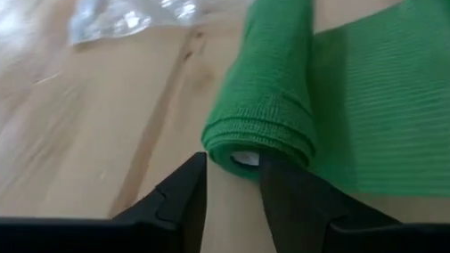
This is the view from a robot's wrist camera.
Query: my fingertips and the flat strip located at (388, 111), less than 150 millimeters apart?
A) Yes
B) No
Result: A) Yes
